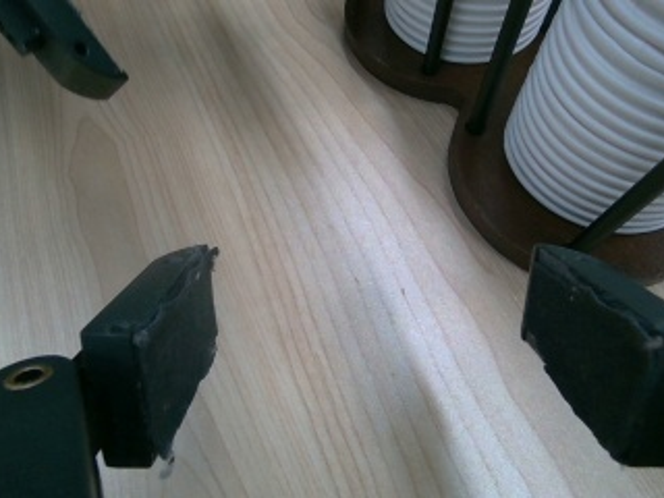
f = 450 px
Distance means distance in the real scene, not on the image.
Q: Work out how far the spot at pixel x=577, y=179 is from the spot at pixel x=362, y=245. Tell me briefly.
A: Roughly 0.079 m.
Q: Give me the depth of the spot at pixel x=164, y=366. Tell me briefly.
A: Its depth is about 0.073 m.
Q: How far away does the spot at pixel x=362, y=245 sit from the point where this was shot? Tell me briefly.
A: Roughly 0.178 m.
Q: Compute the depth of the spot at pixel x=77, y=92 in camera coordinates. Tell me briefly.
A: 0.120 m, roughly.
